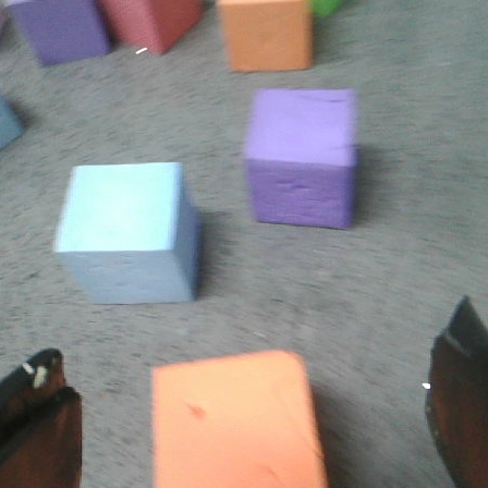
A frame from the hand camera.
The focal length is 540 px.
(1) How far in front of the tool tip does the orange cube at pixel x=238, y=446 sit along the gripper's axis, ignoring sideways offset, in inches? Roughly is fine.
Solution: 3 in
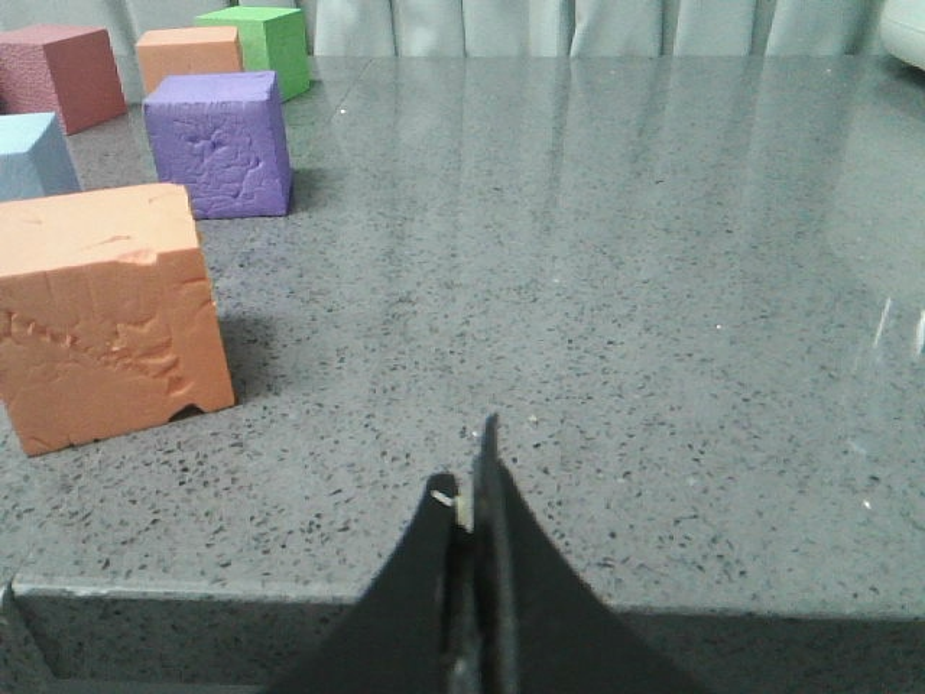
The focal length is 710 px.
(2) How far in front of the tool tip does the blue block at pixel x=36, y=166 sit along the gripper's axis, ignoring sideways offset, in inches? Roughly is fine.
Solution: 8 in
